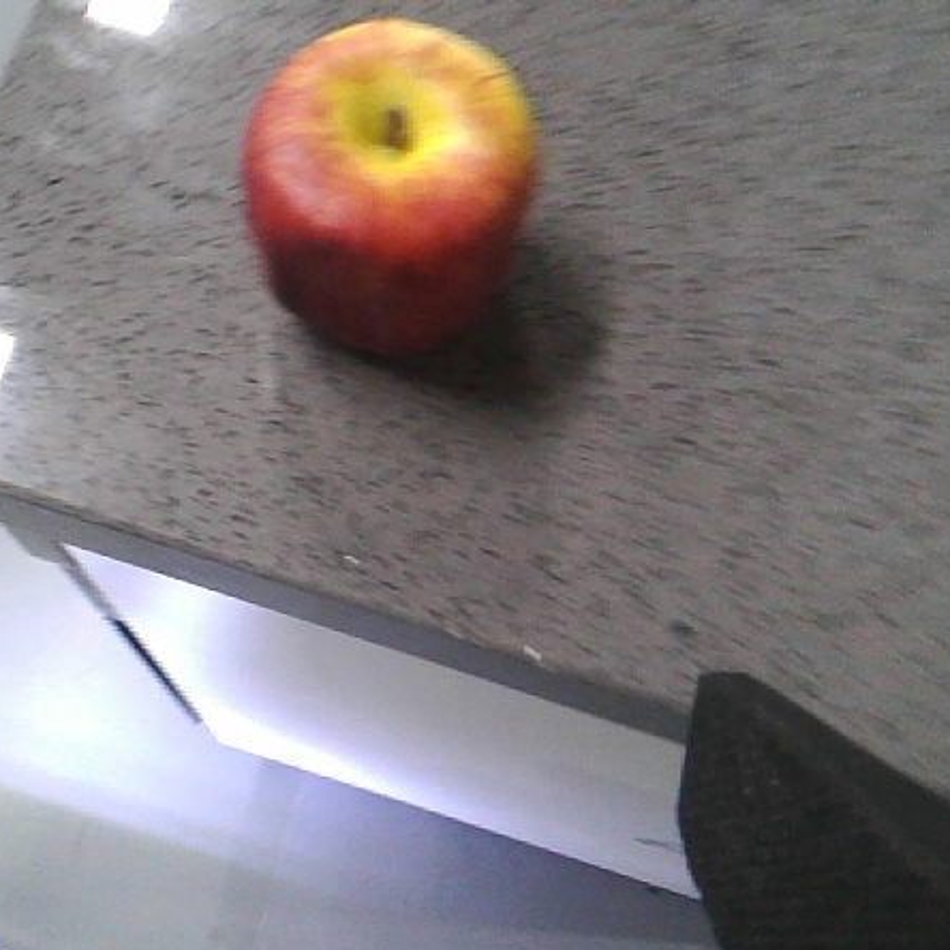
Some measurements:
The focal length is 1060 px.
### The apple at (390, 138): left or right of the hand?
right

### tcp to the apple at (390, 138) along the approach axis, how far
0.144 metres

